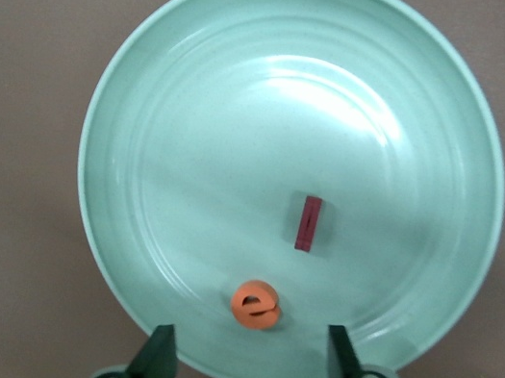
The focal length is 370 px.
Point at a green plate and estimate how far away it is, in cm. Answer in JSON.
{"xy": [156, 111], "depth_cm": 18.6}
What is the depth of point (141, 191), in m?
0.197
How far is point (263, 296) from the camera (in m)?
0.196
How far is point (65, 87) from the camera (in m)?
0.208
